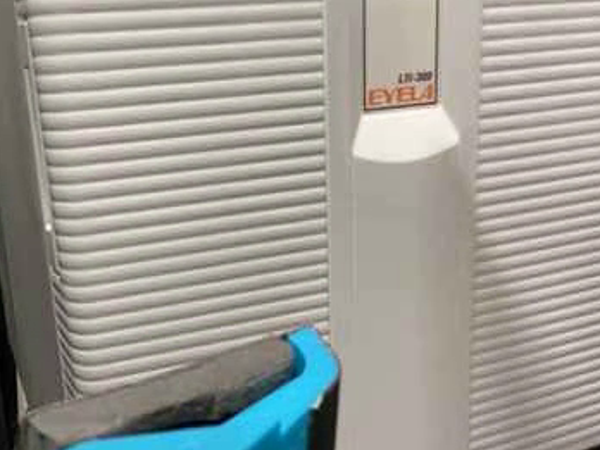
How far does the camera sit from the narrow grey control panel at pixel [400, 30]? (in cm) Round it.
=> ~35 centimeters
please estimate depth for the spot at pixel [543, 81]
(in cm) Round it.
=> ~39 centimeters
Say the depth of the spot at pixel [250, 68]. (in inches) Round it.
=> ~13 inches
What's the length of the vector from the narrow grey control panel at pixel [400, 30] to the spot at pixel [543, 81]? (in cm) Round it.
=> ~9 centimeters
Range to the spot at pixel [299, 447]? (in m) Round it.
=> ~0.11 meters
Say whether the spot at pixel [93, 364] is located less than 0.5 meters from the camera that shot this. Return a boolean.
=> True
